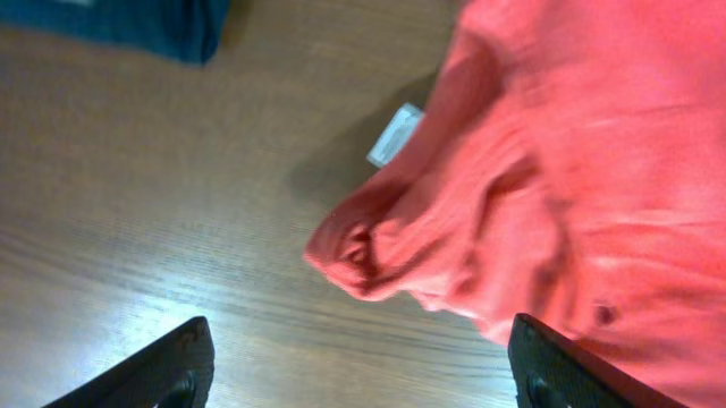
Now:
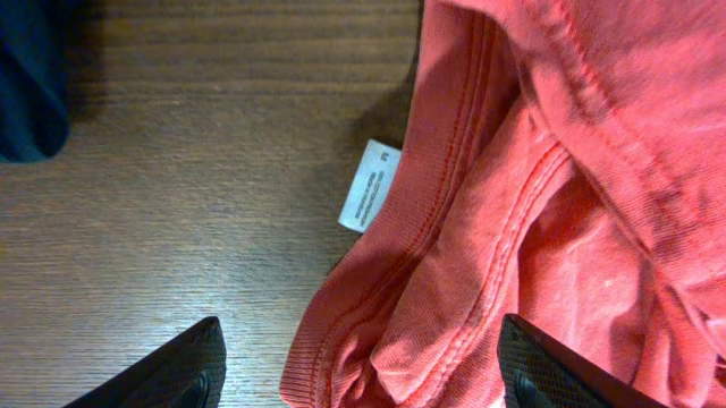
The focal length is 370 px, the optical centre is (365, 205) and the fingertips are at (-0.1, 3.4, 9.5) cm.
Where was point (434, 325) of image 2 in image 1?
[416, 216]
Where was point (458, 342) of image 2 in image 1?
[430, 226]
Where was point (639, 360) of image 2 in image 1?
[546, 290]
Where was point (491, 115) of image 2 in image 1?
[483, 100]
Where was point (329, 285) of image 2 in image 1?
[352, 197]
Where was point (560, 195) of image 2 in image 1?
[514, 165]
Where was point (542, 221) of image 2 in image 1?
[500, 177]
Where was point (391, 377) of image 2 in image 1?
[382, 242]
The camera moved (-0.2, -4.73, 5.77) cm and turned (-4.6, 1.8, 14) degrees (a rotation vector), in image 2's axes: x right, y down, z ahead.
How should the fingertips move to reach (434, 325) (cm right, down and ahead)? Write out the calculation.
Same point in image 1: (416, 216)
Lens distortion: small
Without the rotation = (416, 216) rotated by (4.6, -1.8, -14) degrees = (402, 175)
Parallax in y = 175 − 325 = -150 px
Pixels from centre = 175 − 205 = -30 px
Depth = (focal length × move down − pixels from centre × move ahead) ÷ parallax = (370 × (-4.73) − (-30) × 5.77) ÷ (-150) = (-1750.1 − (-173.1)) ÷ (-150) = -1577 ÷ (-150) = 10.5 cm
Right of the camera = (x − centre x) × depth ÷ focal length = (434 − 365) × 10.5 ÷ 370 = 2.0 cm
Down from the camera = (y − centre y) × depth ÷ focal length = (325 − 205) × 10.5 ÷ 370 = 3.4 cm
Offset = (right, down, depth) − fingertips = (2.0, 3.4, 10.5) − (-0.1, 3.4, 9.5) = (2.1, 0.0, 1.0) cm
If I closed now, would that point be between the fingertips? maybe
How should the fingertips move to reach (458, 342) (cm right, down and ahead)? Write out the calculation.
Same point in image 1: (430, 226)
Lens distortion: small
Without the rotation = (430, 226) rotated by (4.6, -1.8, -14) degrees = (418, 182)
Parallax in y = 182 − 342 = -160 px
Pixels from centre = 182 − 205 = -23 px
Depth = (focal length × move down − pixels from centre × move ahead) ÷ parallax = (370 × (-4.73) − (-23) × 5.77) ÷ (-160) = (-1750.1 − (-132.71)) ÷ (-160) = -1617.39 ÷ (-160) = 10.1 cm
Right of the camera = (x − centre x) × depth ÷ focal length = (458 − 365) × 10.1 ÷ 370 = 2.5 cm
Down from the camera = (y − centre y) × depth ÷ focal length = (342 − 205) × 10.1 ÷ 370 = 3.7 cm
Offset = (right, down, depth) − fingertips = (2.5, 3.7, 10.1) − (-0.1, 3.4, 9.5) = (2.6, 0.3, 0.6) cm
If I closed now, would that point be between the fingertips? maybe
